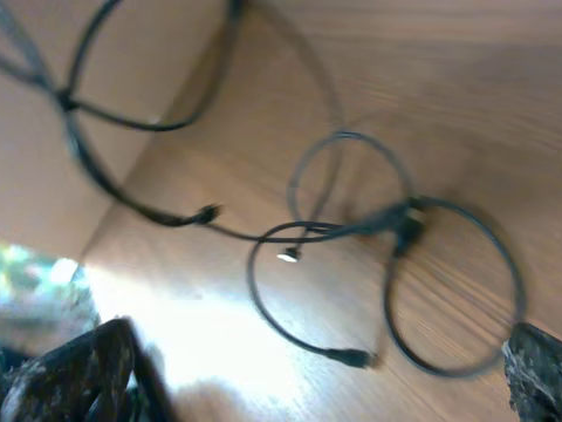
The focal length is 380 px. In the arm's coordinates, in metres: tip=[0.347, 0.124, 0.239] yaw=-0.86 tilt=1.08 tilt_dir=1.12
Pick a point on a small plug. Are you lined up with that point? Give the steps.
Small plug: at (355, 358)
Going straight down, the gripper lands at: (531, 397)
Error right in the picture ≈ -0.148 m
Error up in the picture ≈ 0.040 m
Picture right, in the arm's axes = (cos(yaw), sin(yaw)) = (cos(-0.86), sin(-0.86)) = (0.652, -0.758)
Picture up, in the arm's axes = (-sin(yaw), cos(yaw)) = (0.758, 0.652)
Move = error right × picture right + error up × picture up = -0.148 × (0.652, -0.758) + 0.040 × (0.758, 0.652) = (-0.066, 0.138) m
New position = tip + move = (0.347, 0.124) + (-0.066, 0.138) = (0.281, 0.262) m
Length of the move = √((-0.066)² + 0.138²) = 0.153 m
Lined up (within 0.02 m)? 0.153 ≥ 0.02, so no
